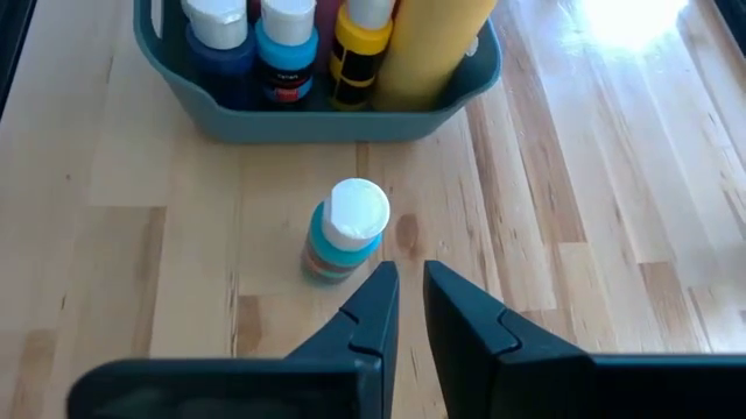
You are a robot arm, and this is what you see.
Query: Quick one: depth of the white cap at pixel column 356, row 204? Give it in centimetres. Tell me briefly.
Result: The depth is 16 centimetres.
Query: Give your best guess for how wide the white cap at pixel column 356, row 204 is. Give it in centimetres. Tell me briefly.
Result: Around 3 centimetres across.
